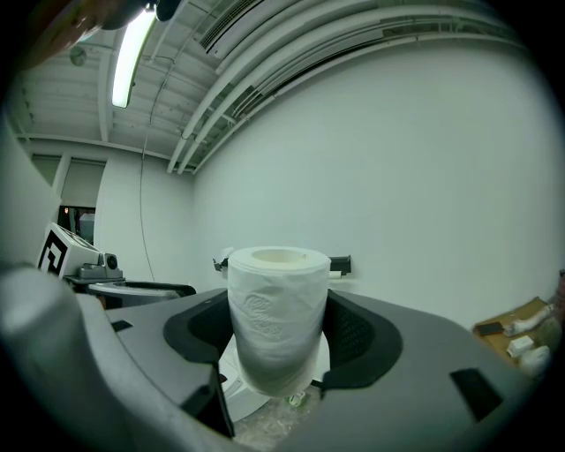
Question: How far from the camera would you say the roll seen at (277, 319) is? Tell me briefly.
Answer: Somewhere near 0.07 m.

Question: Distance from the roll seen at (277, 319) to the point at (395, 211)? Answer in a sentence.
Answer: I get 0.77 m.

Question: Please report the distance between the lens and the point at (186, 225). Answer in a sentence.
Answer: It's 2.08 m away.

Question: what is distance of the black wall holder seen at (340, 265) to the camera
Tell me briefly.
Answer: 0.68 m, roughly.

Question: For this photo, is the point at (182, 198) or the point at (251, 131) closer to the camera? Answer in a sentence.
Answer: The point at (251, 131) is nearer.

